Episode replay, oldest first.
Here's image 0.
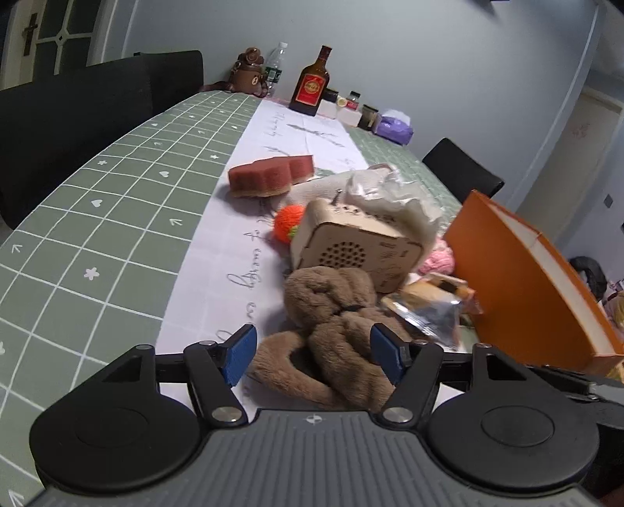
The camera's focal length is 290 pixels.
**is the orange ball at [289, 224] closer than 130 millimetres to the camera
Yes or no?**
no

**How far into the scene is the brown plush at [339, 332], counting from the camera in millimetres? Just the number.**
182

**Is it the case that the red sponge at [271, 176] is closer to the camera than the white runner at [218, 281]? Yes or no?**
no

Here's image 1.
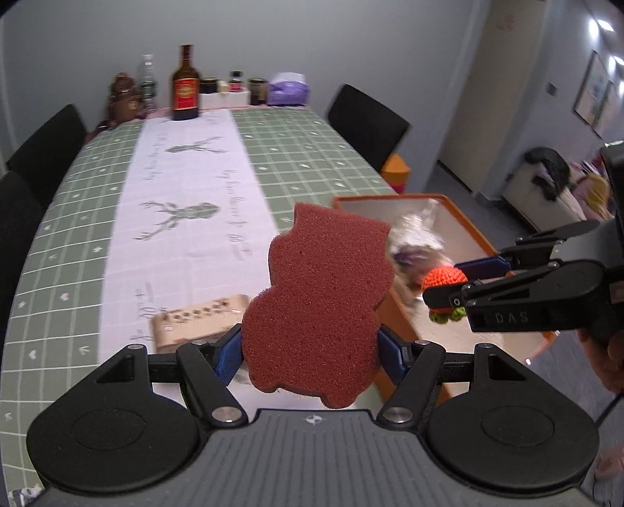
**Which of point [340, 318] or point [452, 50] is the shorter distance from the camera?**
point [340, 318]

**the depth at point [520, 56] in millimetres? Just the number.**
1478

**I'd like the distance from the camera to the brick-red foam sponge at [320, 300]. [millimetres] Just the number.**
146

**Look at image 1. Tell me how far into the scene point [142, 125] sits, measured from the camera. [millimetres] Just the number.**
742

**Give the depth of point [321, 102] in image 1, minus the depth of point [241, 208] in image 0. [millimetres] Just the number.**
770

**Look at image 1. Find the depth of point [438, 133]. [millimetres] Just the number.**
1437

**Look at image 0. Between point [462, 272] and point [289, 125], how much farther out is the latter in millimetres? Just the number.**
343

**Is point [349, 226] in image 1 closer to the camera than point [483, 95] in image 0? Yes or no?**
yes

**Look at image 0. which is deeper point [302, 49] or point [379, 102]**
point [379, 102]

